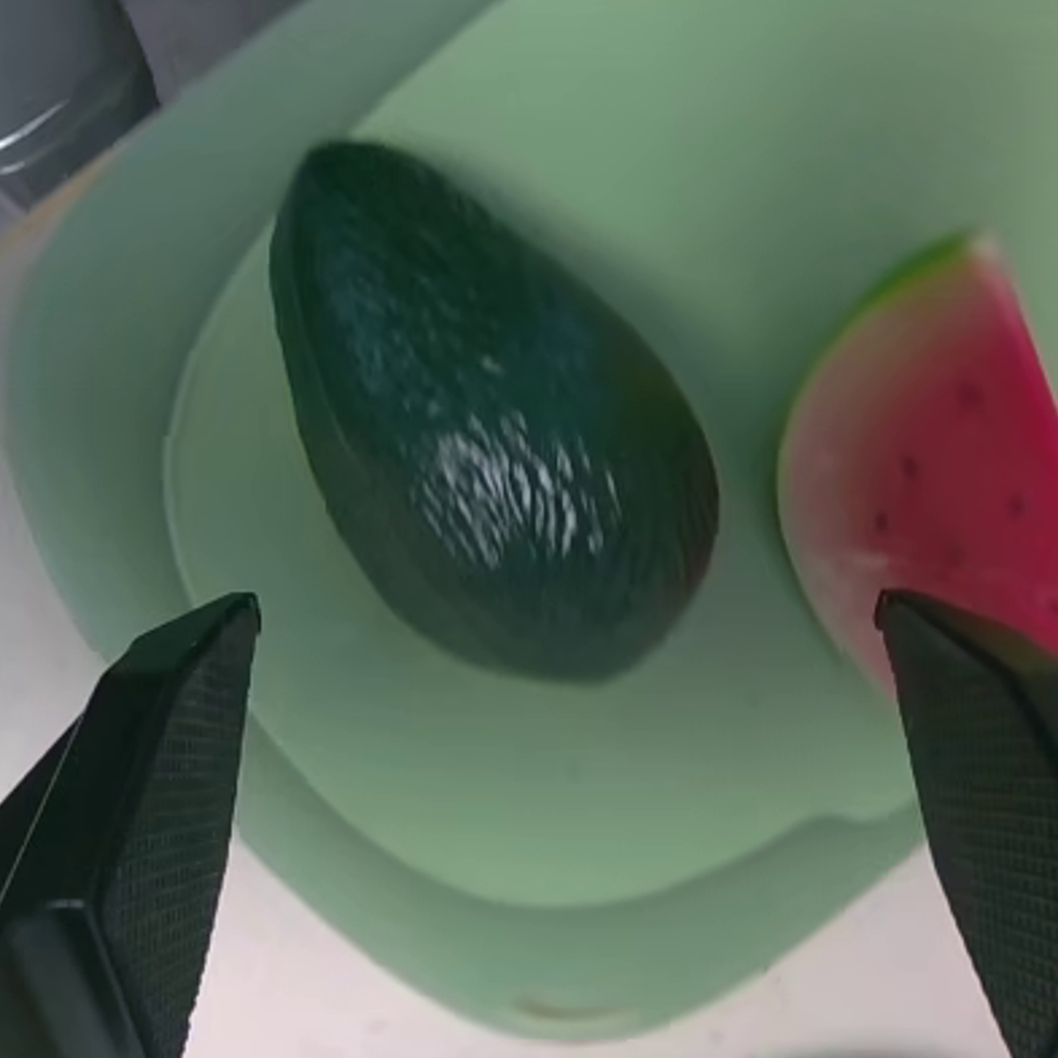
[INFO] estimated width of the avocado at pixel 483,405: 6 cm.
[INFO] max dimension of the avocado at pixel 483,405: 9 cm.
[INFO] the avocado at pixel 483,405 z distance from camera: 15 cm.
